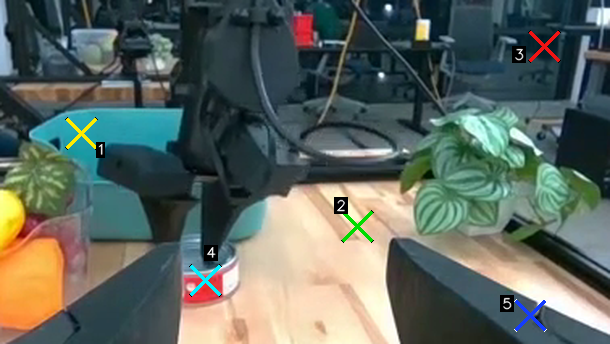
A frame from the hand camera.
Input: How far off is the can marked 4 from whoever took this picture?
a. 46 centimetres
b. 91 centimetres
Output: a.
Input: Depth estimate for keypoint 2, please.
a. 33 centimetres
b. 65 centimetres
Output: b.
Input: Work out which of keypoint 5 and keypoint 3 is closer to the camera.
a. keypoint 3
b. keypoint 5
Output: b.
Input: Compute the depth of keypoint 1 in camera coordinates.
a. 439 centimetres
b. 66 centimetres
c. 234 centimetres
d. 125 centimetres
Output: b.
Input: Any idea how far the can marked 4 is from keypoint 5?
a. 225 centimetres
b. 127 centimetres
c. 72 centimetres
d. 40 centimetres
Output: d.
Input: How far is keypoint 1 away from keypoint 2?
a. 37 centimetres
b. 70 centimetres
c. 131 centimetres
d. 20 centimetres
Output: a.
